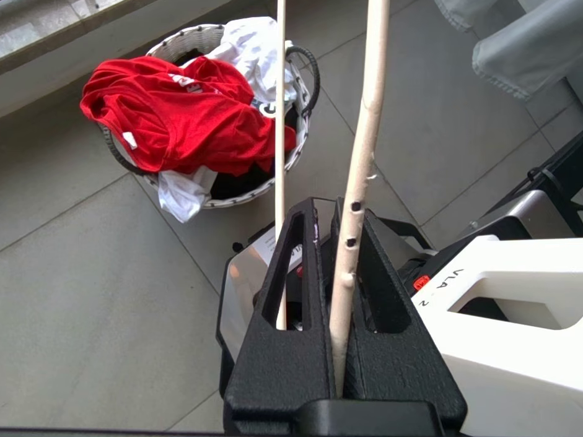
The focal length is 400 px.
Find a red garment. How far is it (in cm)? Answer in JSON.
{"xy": [195, 124], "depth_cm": 71.1}
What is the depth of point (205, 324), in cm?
107.9
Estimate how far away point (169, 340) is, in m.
1.054
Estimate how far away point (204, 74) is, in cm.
76.5
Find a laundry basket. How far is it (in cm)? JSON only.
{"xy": [197, 38], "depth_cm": 81.6}
